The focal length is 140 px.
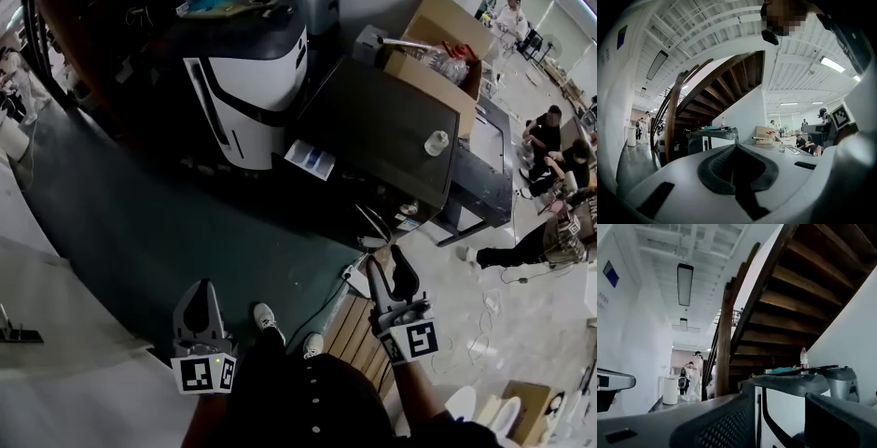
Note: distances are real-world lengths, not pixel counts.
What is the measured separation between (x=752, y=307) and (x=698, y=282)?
1.598m

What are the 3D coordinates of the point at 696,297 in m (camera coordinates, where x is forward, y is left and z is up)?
(2.976, 0.905, 0.818)

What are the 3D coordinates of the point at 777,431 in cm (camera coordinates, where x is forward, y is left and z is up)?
(71.0, -20.7, -57.5)

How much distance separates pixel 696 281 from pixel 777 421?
2.442 meters

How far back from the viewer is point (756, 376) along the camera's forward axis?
106.3 cm

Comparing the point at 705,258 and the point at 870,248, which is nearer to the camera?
the point at 870,248

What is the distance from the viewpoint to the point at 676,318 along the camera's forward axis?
4293 mm

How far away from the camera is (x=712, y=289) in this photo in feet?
8.594

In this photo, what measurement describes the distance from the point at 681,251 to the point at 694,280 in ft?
3.069

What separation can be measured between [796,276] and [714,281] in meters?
1.595

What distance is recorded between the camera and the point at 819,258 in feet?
3.452

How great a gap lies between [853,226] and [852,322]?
1153 mm

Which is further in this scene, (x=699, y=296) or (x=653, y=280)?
(x=699, y=296)

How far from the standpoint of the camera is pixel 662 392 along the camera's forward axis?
3737mm

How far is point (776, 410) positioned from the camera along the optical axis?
0.754m

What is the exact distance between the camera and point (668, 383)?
11.581 feet

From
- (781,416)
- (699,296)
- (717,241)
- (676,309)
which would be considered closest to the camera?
(781,416)

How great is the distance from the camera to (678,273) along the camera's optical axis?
173.0 centimetres

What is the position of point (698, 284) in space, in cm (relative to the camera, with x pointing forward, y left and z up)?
(250.4, 73.3, 93.1)

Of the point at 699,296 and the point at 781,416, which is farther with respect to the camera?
the point at 699,296

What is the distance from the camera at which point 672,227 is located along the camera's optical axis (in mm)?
1230

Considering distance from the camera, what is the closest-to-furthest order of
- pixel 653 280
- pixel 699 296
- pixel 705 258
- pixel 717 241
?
pixel 717 241, pixel 705 258, pixel 653 280, pixel 699 296

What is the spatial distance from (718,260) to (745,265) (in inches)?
25.77
